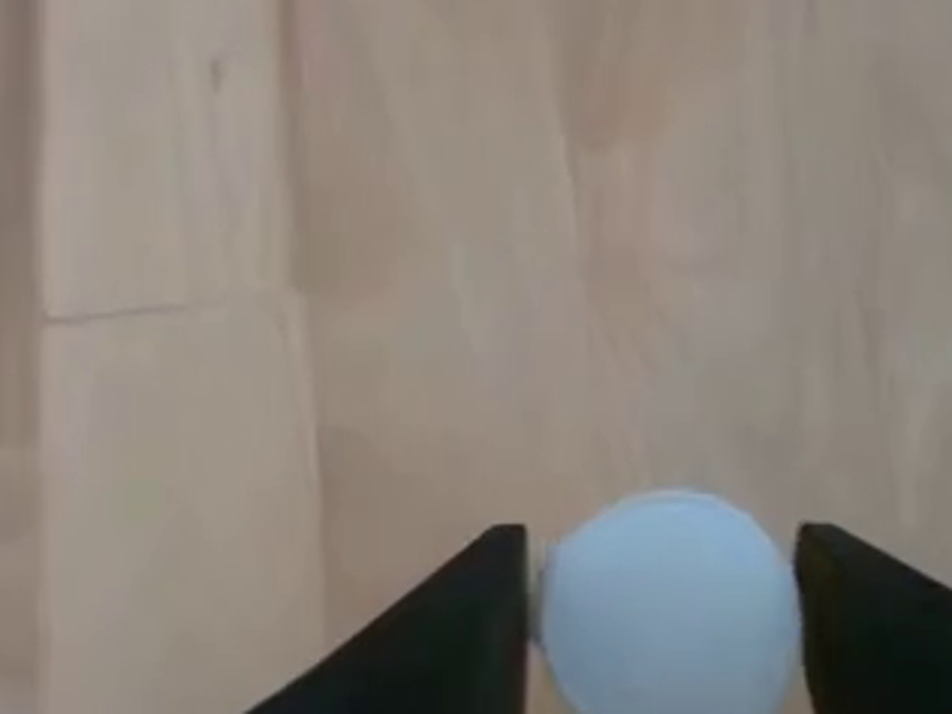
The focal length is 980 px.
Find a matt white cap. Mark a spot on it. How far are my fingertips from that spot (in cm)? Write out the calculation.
Where the fingertips would meet: at (659, 558), depth ≈ 10.9 cm
Matt white cap: at (670, 622), depth ≈ 9.3 cm
Forward = object depth - fingertip depth = 9.3 - 10.9 = -1.6 cm
Right of the fingertips ≈ -0.1 cm
Down from the fingertips ≈ 0.3 cm
Total distance = sqrt(forward^2 + right^2 + down^2) = sqrt((-1.6)^2 + (-0.1)^2 + 0.3^2) = 1.6 cm
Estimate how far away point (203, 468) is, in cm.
16.1
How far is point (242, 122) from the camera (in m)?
0.17
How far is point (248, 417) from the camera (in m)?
0.16
